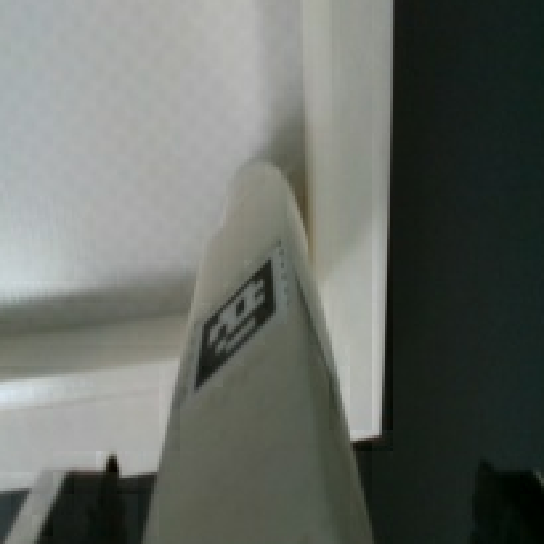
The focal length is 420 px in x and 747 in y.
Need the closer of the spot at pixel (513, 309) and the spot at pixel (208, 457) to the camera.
The spot at pixel (208, 457).
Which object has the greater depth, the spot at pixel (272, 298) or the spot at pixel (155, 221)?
The spot at pixel (155, 221).
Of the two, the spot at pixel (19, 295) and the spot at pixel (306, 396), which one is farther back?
The spot at pixel (19, 295).
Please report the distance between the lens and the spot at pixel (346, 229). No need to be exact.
152 mm.
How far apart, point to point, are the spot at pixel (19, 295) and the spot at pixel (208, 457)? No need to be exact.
142 mm.
